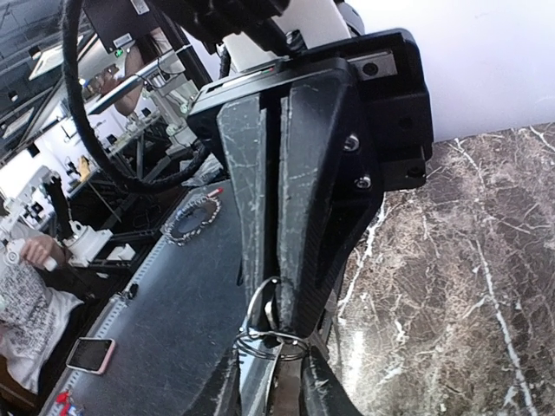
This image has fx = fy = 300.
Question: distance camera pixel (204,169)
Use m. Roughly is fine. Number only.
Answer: 0.84

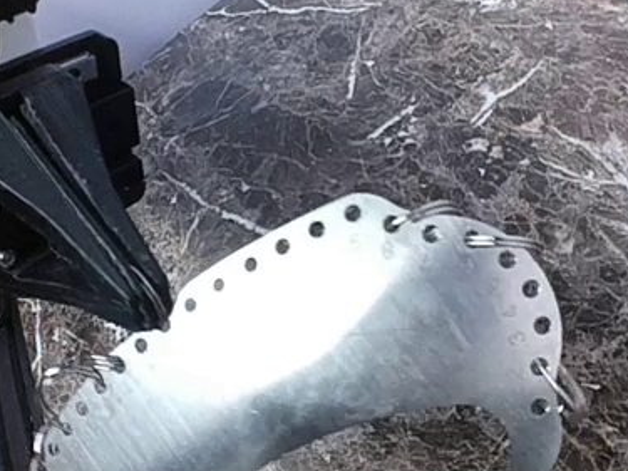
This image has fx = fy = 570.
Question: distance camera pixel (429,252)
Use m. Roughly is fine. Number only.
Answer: 0.13

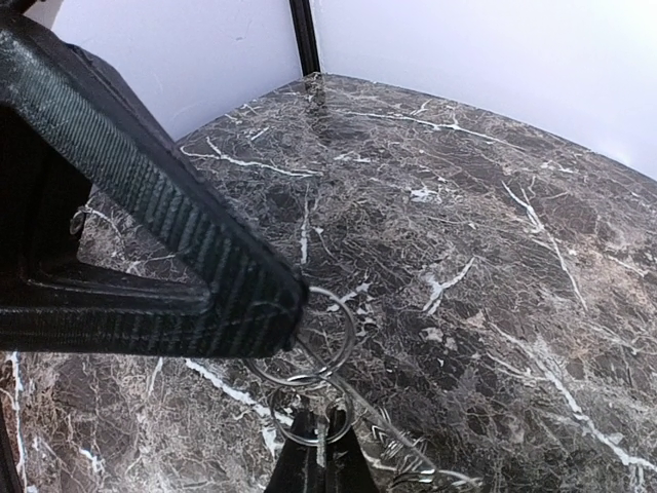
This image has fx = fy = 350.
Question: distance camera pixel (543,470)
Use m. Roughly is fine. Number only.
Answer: 0.15

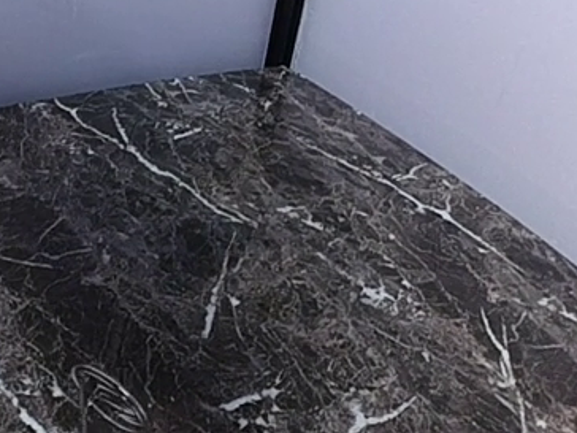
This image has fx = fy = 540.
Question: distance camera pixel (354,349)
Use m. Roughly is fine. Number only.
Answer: 0.36

